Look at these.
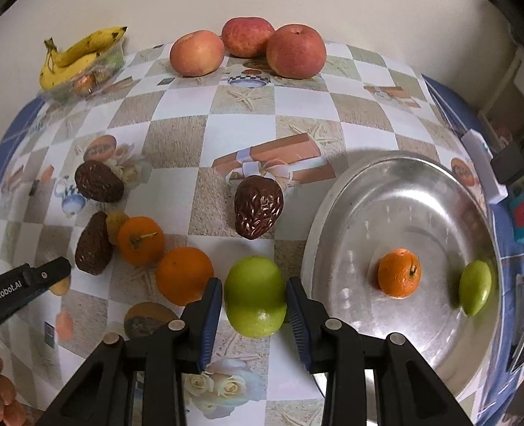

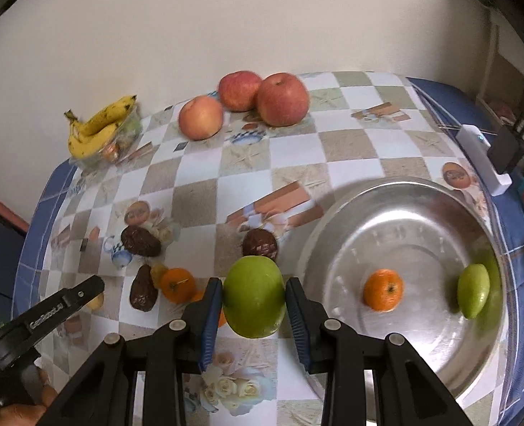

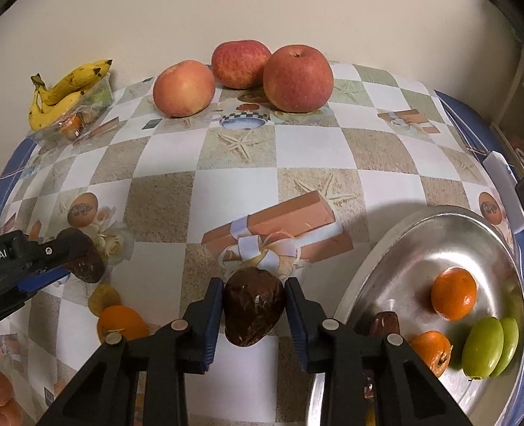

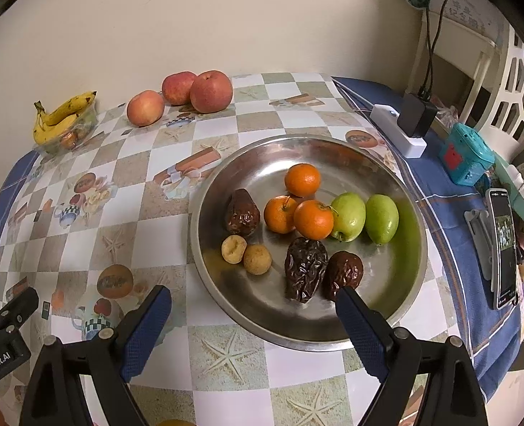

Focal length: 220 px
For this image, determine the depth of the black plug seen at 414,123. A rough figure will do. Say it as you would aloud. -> two hundred fifty-seven millimetres
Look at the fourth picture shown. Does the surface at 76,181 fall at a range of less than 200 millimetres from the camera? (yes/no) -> no
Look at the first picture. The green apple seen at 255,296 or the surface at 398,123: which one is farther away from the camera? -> the surface at 398,123
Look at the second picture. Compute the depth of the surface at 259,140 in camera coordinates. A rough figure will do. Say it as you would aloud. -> two hundred ninety-five millimetres
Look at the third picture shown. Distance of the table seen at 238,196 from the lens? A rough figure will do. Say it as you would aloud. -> one hundred sixty-four millimetres
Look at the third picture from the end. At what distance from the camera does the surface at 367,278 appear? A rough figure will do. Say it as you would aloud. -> one hundred eighty-four millimetres
